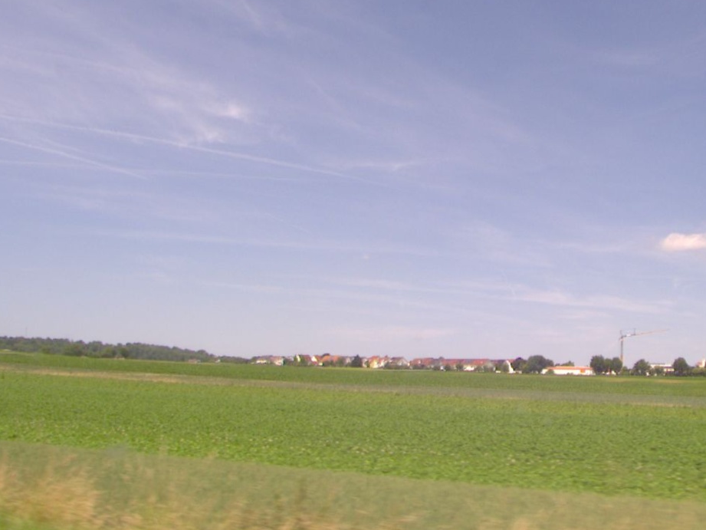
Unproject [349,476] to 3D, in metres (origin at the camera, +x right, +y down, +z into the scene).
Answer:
(-0.09, 4.96, 18.34)

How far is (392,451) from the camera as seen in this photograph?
25834mm

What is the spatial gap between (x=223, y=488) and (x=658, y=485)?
1056cm

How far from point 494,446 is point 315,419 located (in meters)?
14.6

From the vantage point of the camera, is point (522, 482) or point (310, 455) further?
point (310, 455)

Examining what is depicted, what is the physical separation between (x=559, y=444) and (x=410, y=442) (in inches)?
238

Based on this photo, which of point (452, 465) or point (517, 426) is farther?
point (517, 426)

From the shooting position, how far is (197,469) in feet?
62.1

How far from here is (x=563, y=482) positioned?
18.5m

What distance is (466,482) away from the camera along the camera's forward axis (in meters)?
19.2

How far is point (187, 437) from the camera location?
30.4m

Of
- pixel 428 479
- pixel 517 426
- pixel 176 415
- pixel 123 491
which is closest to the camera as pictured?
pixel 123 491

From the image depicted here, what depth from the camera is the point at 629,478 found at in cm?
1899

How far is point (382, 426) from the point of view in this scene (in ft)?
120

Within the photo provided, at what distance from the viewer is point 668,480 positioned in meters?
18.8

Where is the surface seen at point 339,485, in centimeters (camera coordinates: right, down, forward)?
(-29, 461, 1637)

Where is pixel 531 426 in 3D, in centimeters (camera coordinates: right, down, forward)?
(945, 822, 3878)

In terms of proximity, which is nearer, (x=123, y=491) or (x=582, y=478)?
(x=123, y=491)

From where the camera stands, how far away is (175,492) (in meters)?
15.1

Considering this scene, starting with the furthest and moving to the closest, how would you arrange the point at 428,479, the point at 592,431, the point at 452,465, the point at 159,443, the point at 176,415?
the point at 176,415, the point at 592,431, the point at 159,443, the point at 452,465, the point at 428,479

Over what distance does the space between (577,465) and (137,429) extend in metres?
19.2

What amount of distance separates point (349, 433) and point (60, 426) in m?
12.5

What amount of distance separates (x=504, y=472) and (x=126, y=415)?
27.3 meters
